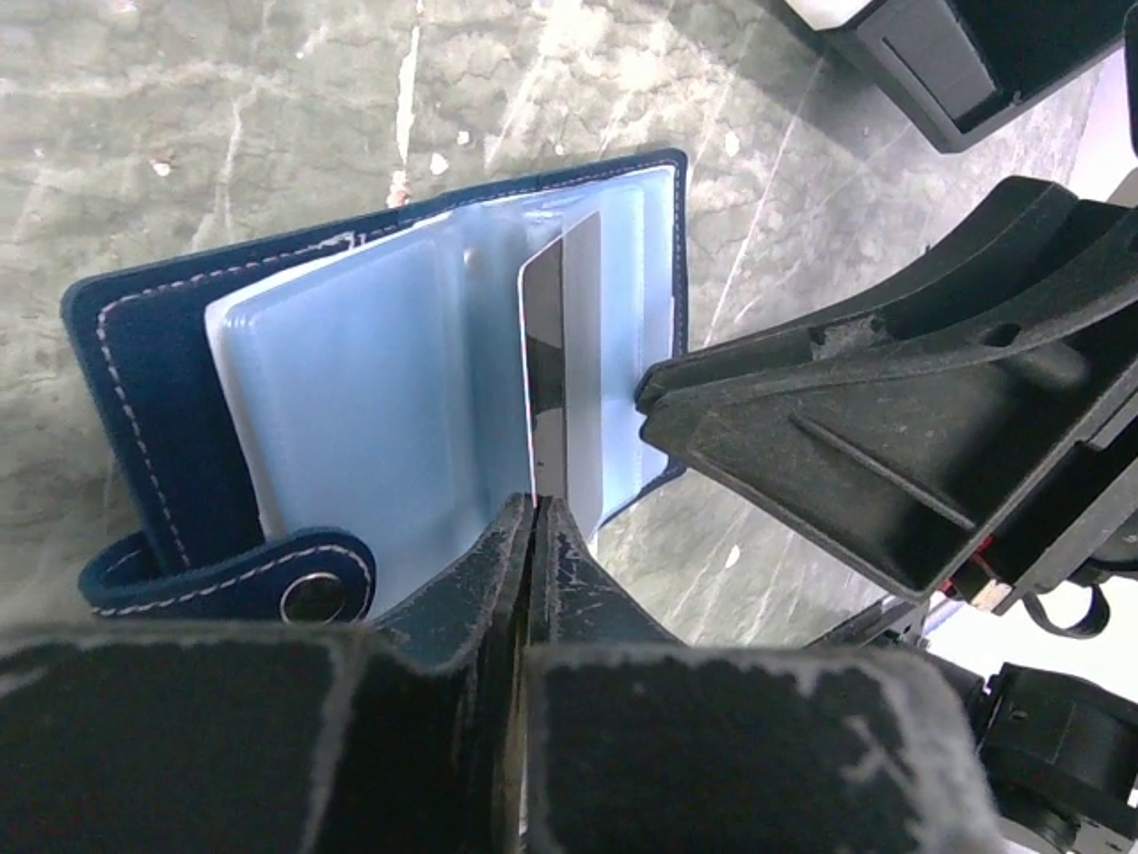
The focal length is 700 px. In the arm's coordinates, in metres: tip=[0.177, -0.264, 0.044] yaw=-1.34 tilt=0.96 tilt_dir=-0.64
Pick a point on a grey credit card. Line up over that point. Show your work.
Grey credit card: pixel (559, 280)
Spot straight below the gripper: (501, 490)
Error right in the image ≈ 0.019 m
Error up in the image ≈ 0.048 m
Image right, in the arm's axes = (cos(yaw), sin(yaw)) = (cos(-1.34), sin(-1.34)) = (0.229, -0.973)
Image up, in the arm's axes = (-sin(yaw), cos(yaw)) = (0.973, 0.229)
Move = error right × image right + error up × image up = 0.019 × (0.229, -0.973) + 0.048 × (0.973, 0.229) = (0.051, -0.007) m
Target = tip + move = (0.177, -0.264) + (0.051, -0.007) = (0.228, -0.271) m
Length of the move = √(0.051² + (-0.007)²) = 0.051 m
Lined up already (within 0.02 m)? 0.051 ≥ 0.02, so no
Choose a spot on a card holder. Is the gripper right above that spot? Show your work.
Card holder: pixel (287, 582)
Spot straight below the gripper: (501, 490)
Error right in the image ≈ -0.060 m
Error up in the image ≈ 0.010 m (measured in the arm's xy plane; from this camera angle, the point appears below the landing spot)
Image right, in the arm's axes = (cos(yaw), sin(yaw)) = (cos(-1.34), sin(-1.34)) = (0.229, -0.973)
Image up, in the arm's axes = (-sin(yaw), cos(yaw)) = (0.973, 0.229)
Move = error right × image right + error up × image up = -0.060 × (0.229, -0.973) + 0.010 × (0.973, 0.229) = (-0.004, 0.061) m
Target = tip + move = (0.177, -0.264) + (-0.004, 0.061) = (0.173, -0.203) m
Length of the move = √((-0.004)² + 0.061²) = 0.061 m
Lined up (within 0.02 m)? 0.061 ≥ 0.02, so no
